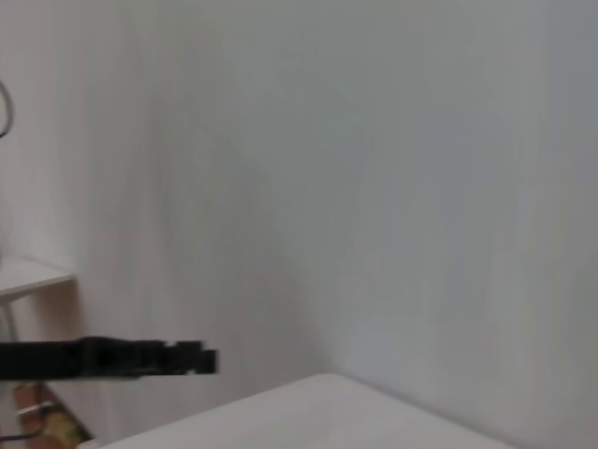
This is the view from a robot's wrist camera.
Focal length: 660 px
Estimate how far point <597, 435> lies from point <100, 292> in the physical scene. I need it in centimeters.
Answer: about 116 centimeters
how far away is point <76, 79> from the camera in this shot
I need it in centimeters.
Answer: about 134 centimeters
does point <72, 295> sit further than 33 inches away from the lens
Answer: yes
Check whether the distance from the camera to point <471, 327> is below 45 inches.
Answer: yes
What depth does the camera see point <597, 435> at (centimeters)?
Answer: about 53 centimeters
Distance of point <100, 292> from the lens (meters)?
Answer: about 1.47 meters
